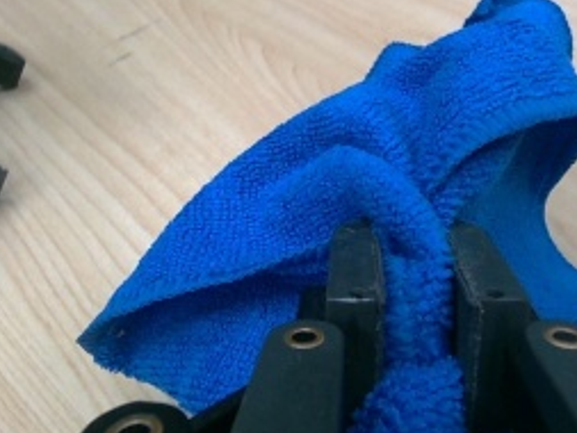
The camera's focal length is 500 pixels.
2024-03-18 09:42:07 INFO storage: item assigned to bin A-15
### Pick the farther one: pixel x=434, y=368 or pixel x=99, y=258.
pixel x=99, y=258

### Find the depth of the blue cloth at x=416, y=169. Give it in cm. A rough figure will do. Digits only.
11

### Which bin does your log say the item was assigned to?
The log says the item was assigned to bin A-15.

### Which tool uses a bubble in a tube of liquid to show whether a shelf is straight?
A spirit level

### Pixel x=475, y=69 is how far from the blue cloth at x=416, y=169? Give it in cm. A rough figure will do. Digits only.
3

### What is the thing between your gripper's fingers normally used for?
It is normally used for wiping and drying surfaces.

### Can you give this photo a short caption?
Robot gripper holding a blue cloth

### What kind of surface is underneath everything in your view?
It is a light surface with a wood-grain look.

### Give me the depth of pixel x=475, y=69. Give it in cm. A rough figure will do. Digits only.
11

